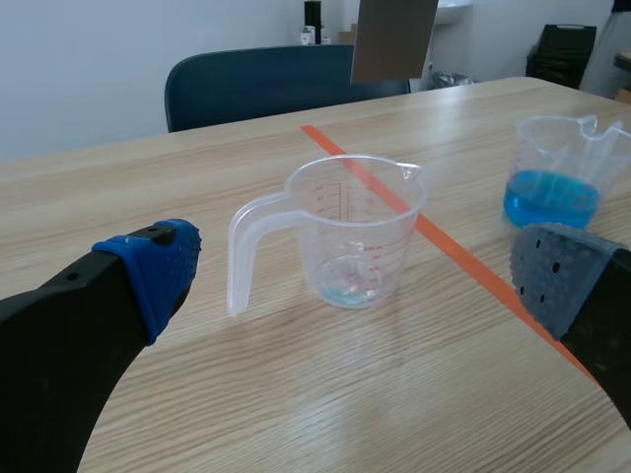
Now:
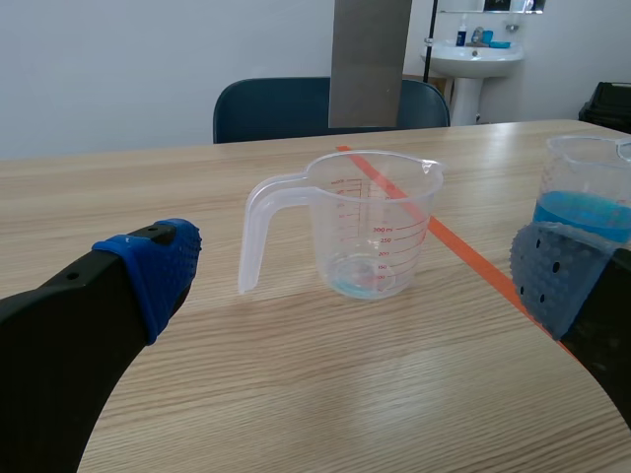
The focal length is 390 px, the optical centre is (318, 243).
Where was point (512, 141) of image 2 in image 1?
[470, 107]
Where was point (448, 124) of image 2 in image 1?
[408, 91]
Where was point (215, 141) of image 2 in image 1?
[170, 128]
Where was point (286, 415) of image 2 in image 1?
[300, 445]
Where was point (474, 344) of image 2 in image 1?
[464, 344]
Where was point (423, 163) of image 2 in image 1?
[403, 167]
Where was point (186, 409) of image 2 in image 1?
[201, 453]
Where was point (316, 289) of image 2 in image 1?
[306, 300]
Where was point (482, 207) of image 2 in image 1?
[453, 188]
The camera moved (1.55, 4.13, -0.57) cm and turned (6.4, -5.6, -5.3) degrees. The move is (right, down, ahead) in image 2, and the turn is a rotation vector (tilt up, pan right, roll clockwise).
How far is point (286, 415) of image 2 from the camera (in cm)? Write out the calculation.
Same point in image 1: (300, 445)
Lens distortion: small
Without the rotation = (300, 445) rotated by (-6.4, 5.6, 5.3) degrees = (316, 502)
Parallax in y = 502 - 415 = 87 px
Pixels from centre = 502 - 243 = 259 px
Depth = (focal length · move down - pixels from centre · move ahead) / parallax = (390 · 4.13 - 259 · (-0.57)) / 87 = (1610.7 - (-147.63)) / 87 = 1758.33 / 87 = 20.2 cm
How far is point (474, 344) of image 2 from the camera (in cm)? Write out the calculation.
Same point in image 1: (464, 344)
Lens distortion: small
Without the rotation = (464, 344) rotated by (-6.4, 5.6, 5.3) degrees = (503, 414)
Parallax in y = 414 - 344 = 70 px
Pixels from centre = 414 - 243 = 171 px
Depth = (focal length · move down - pixels from centre · move ahead) / parallax = (390 · 4.13 - 171 · (-0.57)) / 70 = (1610.7 - (-97.47)) / 70 = 1708.17 / 70 = 24.4 cm
